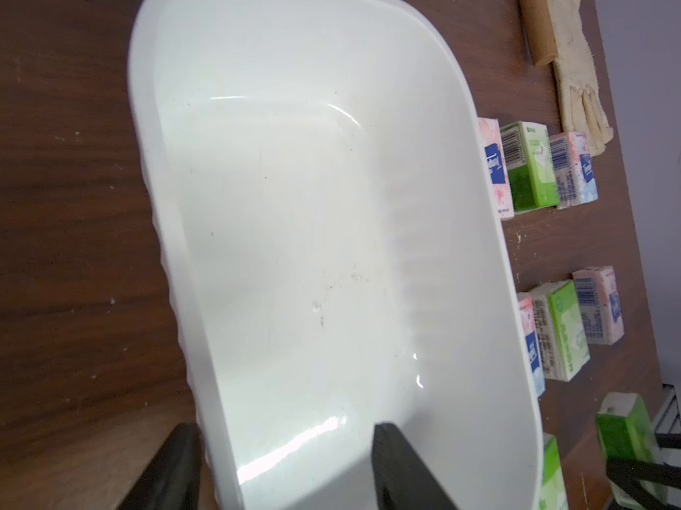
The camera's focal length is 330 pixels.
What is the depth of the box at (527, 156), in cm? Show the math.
Physical size ~ 7.4 cm
Edge pixels: (521, 122), (538, 208)
Size in the image = sqrt((538 - 521)**2 + (208 - 122)**2) = 88 px
Distance = focal length * physical size / size in the image = 330 * 7.4 / 88 = 27.8 cm
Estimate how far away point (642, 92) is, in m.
0.54
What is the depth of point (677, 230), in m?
0.53
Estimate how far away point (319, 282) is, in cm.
18.6
